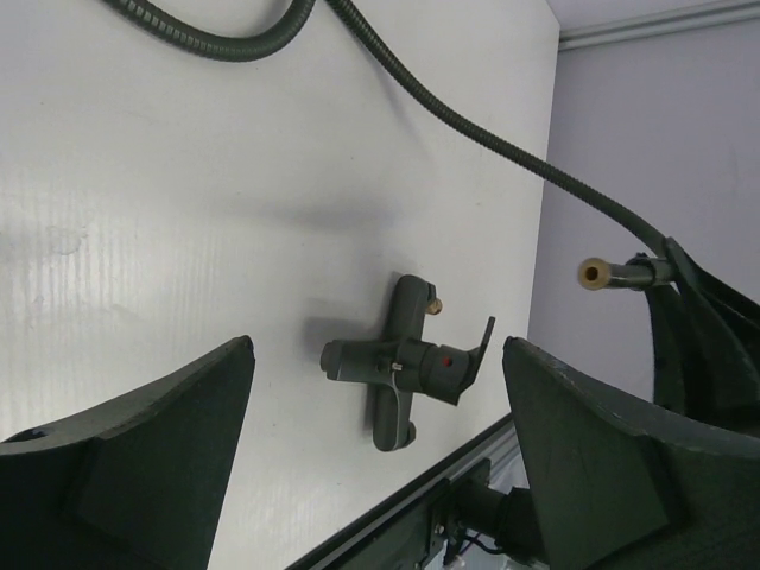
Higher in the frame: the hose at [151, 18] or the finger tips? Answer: the hose at [151, 18]
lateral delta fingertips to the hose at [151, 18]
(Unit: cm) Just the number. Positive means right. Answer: -12.0
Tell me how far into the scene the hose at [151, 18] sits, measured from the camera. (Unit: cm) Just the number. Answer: 24.0
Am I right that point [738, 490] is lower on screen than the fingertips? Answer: yes
